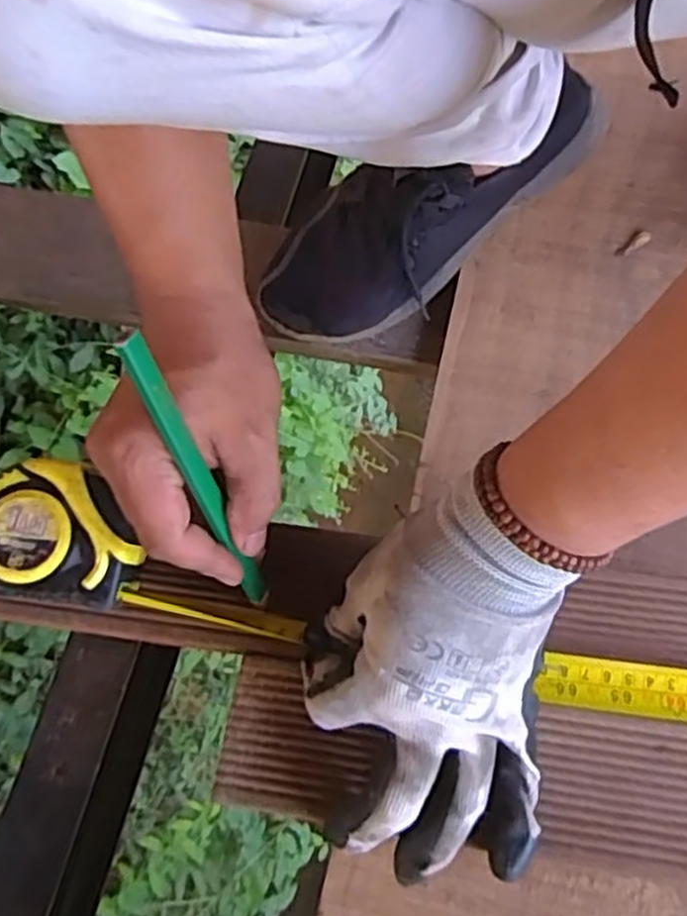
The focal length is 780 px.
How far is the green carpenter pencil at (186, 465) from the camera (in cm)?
33.1
